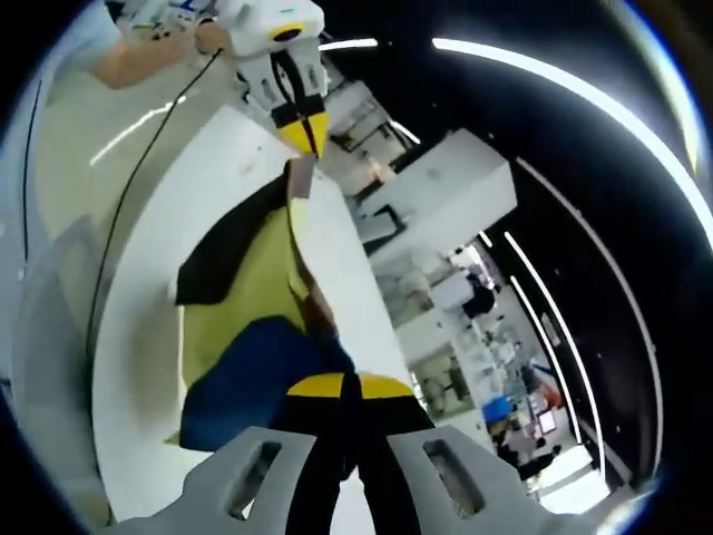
the camera and pixel column 451, row 365 less than 7.1m apart? (yes/no)
Answer:
Yes.
Is pixel column 452, row 305 nearer to the point the photo was taken from than pixel column 482, row 214? (yes/no)
Answer:
Yes.
Please report the distance between the lens and pixel column 416, row 204.
Answer:
Seen from the camera, pixel column 416, row 204 lies at a depth of 2.99m.
Is the camera closer to pixel column 226, row 175 than to pixel column 271, row 159? (yes/no)
Answer:
Yes.
Estimate depth: pixel column 403, row 144.
Answer:
The range from the camera to pixel column 403, row 144 is 6.15m.
